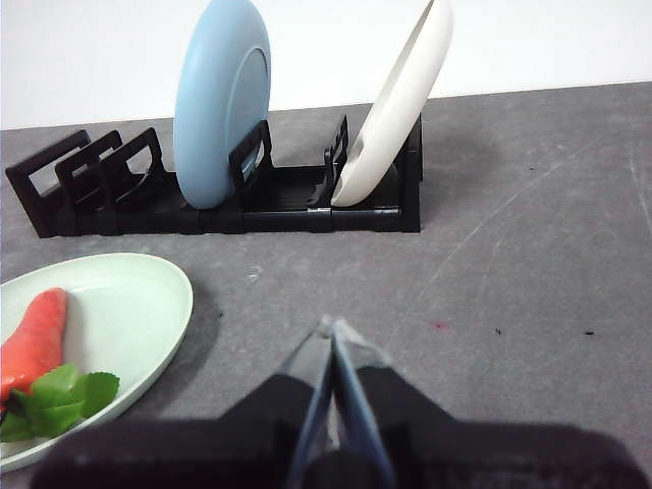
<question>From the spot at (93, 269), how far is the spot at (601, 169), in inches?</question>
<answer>18.9 in</answer>
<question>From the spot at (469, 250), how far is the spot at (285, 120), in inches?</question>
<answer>17.7 in</answer>
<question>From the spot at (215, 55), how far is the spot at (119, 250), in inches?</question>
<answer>8.4 in</answer>
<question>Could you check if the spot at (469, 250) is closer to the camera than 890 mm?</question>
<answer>Yes</answer>
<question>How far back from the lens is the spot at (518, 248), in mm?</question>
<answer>364 mm</answer>
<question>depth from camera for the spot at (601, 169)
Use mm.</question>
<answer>455 mm</answer>
